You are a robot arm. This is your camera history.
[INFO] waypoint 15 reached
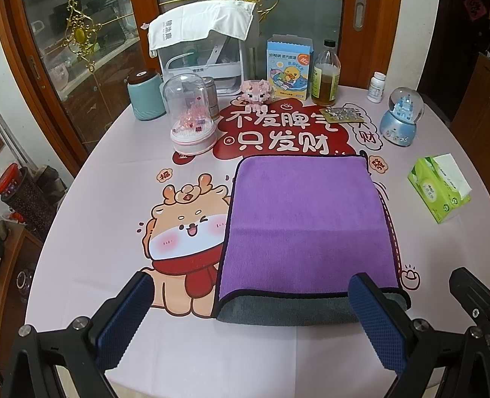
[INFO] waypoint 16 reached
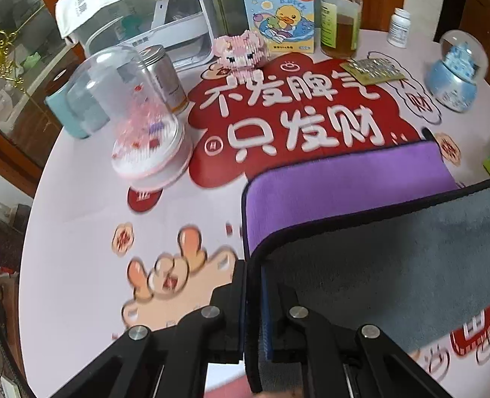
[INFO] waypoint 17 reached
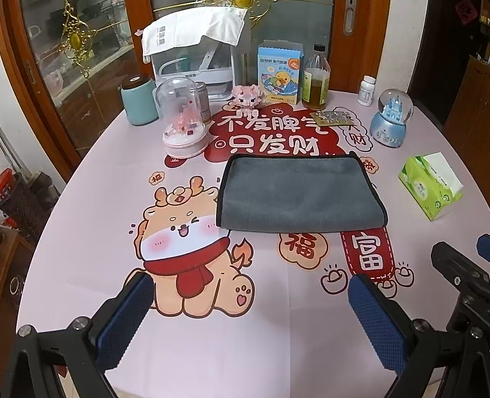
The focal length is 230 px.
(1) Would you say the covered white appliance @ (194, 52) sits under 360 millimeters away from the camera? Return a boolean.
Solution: False
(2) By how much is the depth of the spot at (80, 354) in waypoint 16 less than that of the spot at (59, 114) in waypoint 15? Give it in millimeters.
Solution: 697 millimeters
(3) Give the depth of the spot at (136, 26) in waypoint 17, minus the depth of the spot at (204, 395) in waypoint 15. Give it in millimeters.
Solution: 344 millimeters
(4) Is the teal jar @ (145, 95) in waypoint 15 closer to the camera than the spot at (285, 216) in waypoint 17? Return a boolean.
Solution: False
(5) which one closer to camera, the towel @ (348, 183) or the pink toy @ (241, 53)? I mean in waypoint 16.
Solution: The towel
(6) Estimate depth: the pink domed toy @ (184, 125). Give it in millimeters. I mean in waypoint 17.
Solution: 471 millimeters
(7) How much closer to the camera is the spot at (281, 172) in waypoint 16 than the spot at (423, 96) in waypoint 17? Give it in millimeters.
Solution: 2032 millimeters
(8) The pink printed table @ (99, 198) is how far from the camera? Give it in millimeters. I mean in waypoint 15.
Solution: 450 millimeters
